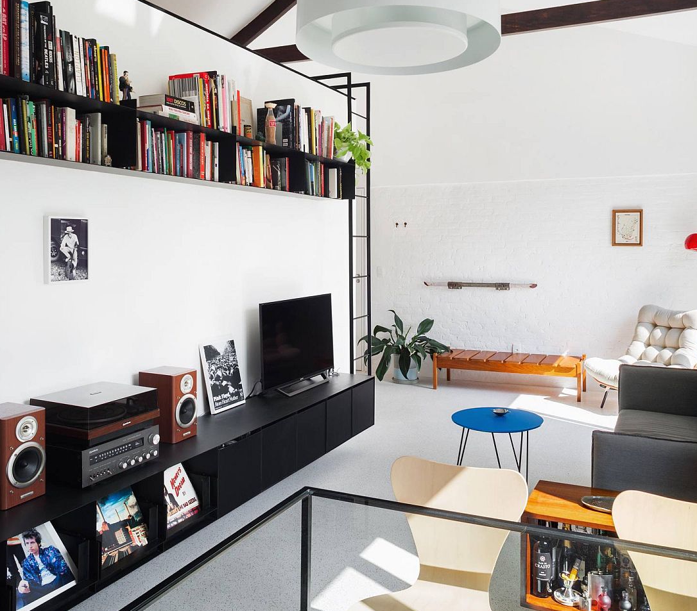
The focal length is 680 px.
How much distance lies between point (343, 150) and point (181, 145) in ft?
5.88

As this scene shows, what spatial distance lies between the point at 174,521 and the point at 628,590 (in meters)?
2.32

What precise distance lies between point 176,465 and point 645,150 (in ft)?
18.9

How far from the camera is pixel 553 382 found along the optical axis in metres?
7.34

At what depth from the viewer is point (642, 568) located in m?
1.37

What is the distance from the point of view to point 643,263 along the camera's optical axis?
6.91 metres

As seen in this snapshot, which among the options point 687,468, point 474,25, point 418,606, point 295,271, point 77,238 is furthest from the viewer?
point 295,271

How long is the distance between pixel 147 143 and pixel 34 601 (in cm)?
202

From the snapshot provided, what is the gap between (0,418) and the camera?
2.63 m

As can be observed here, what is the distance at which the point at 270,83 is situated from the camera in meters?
4.76

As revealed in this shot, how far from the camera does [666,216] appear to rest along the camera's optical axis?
6815 millimetres

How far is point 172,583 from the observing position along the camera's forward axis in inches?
48.0

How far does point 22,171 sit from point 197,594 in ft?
7.47

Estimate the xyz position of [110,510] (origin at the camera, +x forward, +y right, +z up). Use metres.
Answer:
(2.97, -1.02, -0.88)

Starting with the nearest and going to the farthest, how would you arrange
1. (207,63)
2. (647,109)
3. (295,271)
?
(207,63) < (295,271) < (647,109)

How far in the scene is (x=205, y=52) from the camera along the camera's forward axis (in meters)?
4.10

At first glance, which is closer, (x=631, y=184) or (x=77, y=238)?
(x=77, y=238)

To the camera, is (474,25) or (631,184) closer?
(474,25)

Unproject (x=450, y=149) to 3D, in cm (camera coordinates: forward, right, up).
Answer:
(776, 116, 179)

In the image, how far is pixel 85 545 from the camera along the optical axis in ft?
8.93

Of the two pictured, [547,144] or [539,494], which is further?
[547,144]

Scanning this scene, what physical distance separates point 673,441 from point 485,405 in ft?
12.5

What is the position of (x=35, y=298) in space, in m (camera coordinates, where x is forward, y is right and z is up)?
(3.04, -1.38, 0.03)
